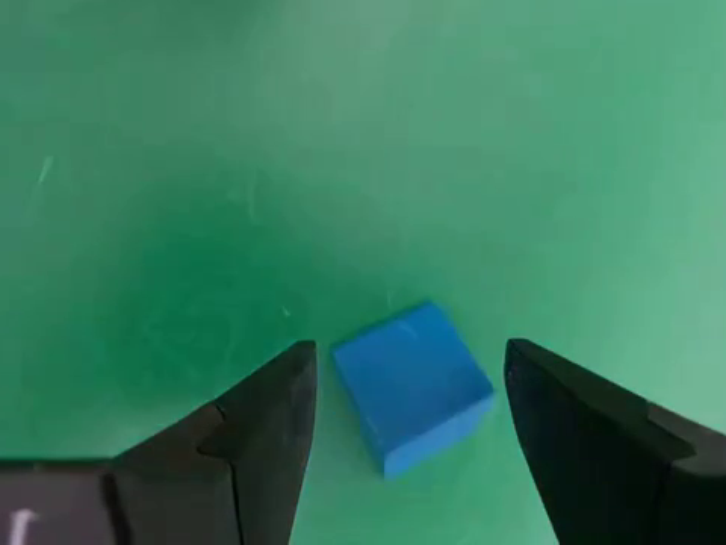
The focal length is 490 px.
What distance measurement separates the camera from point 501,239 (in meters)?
0.135

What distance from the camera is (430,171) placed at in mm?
126

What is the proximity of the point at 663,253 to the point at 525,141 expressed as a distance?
61 millimetres

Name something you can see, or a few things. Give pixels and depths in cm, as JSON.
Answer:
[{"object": "green table", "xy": [179, 180], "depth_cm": 10.9}, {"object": "blue cube", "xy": [415, 385], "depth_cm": 11.9}]

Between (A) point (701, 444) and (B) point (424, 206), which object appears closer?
(A) point (701, 444)

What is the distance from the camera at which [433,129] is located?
4.93 inches

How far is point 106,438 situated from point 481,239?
0.105 meters

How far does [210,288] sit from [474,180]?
0.073 meters

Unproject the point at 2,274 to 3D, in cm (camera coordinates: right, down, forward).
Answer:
(-7.5, 0.0, 10.1)

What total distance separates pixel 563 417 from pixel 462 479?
2.80 inches

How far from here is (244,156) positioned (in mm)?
112

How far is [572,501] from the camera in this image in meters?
0.078

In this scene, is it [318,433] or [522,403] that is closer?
[522,403]

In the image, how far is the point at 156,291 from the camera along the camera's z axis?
0.110 metres

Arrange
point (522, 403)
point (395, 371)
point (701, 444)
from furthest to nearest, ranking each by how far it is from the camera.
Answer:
point (395, 371)
point (522, 403)
point (701, 444)

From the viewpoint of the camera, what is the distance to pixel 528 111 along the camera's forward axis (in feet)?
0.435

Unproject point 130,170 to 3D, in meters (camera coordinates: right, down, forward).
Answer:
(-0.051, -0.022, 0.106)

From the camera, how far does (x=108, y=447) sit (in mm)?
111
